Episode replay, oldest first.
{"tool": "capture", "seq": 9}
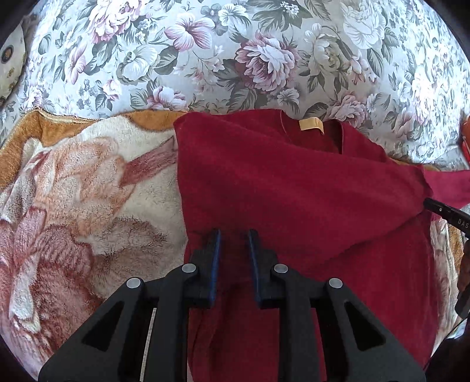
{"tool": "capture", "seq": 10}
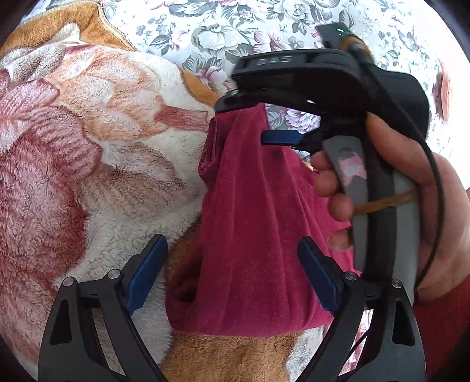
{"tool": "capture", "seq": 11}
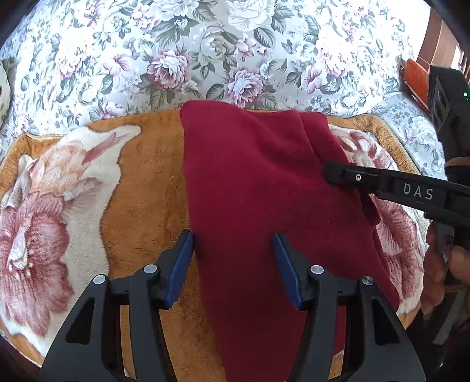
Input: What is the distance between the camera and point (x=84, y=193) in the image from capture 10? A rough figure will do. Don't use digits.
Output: Eight centimetres
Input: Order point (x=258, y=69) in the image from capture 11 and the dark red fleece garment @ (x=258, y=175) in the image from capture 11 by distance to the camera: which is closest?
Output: The dark red fleece garment @ (x=258, y=175) in the image from capture 11
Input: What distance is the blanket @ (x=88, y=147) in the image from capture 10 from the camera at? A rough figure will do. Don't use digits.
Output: Nine centimetres
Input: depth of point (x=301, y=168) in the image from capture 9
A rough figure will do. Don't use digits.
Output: Fifteen centimetres
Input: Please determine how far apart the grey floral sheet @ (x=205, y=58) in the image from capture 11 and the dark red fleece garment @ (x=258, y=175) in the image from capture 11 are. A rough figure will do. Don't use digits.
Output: Twenty-seven centimetres
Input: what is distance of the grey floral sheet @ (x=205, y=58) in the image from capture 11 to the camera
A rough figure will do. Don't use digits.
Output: Twenty-six centimetres
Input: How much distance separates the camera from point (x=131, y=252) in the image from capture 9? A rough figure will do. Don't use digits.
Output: Twelve centimetres
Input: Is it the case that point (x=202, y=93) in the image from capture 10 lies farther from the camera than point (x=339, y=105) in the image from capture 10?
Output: Yep
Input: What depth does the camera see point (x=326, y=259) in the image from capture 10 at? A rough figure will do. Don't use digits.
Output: Eight centimetres
